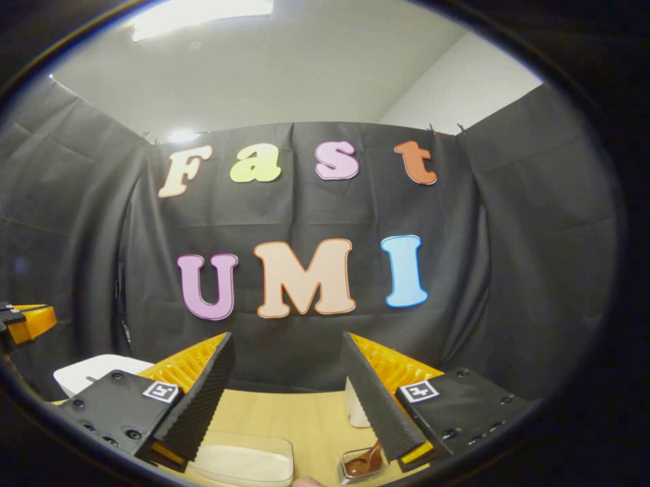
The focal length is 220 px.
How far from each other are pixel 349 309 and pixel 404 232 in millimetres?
433

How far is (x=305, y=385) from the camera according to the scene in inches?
27.54

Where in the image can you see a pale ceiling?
(266, 74)

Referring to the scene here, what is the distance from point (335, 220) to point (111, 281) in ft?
3.33

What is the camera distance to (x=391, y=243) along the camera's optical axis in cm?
87.2

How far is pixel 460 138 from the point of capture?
119.2 cm

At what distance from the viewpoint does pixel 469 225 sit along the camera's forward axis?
902 mm

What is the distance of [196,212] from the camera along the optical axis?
81.2 cm

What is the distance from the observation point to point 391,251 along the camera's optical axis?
857 millimetres

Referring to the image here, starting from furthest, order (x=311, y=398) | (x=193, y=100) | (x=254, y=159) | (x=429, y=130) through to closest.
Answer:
(x=193, y=100) → (x=429, y=130) → (x=254, y=159) → (x=311, y=398)

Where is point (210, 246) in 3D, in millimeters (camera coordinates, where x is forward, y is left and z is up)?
(779, 451, -12)

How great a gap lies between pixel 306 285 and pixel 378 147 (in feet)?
2.97

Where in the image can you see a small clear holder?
(349, 468)

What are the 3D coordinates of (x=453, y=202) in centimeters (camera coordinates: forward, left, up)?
(96.8, -67.2, 23.9)

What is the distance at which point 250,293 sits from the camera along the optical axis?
75.7 cm

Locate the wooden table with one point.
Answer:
(293, 416)

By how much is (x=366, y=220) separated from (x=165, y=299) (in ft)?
3.00

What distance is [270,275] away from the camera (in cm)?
78.4

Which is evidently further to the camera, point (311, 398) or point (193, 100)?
point (193, 100)

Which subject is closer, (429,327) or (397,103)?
(429,327)
